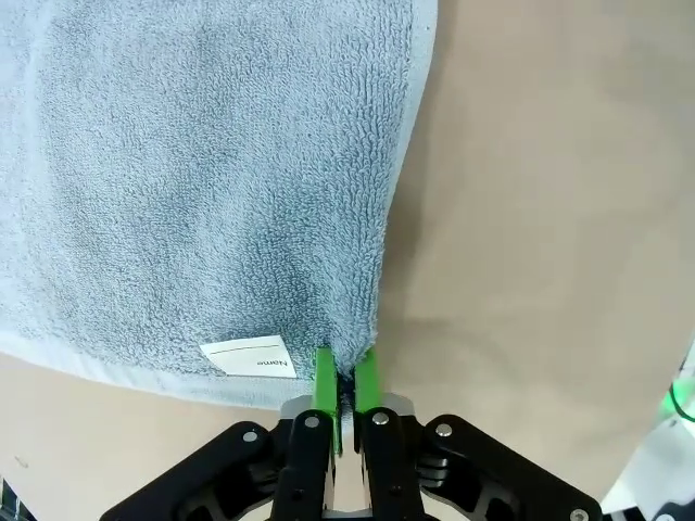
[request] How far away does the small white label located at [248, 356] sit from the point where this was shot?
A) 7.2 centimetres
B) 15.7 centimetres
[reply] B
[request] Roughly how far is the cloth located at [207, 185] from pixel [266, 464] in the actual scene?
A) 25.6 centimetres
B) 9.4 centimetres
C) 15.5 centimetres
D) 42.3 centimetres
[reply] B
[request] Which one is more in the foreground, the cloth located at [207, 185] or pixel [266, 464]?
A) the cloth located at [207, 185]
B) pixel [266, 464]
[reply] B
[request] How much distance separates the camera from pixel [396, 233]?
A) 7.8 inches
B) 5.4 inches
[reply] B
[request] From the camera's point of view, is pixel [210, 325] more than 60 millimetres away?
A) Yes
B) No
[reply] A
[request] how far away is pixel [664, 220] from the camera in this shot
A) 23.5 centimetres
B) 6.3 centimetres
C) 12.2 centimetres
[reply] C
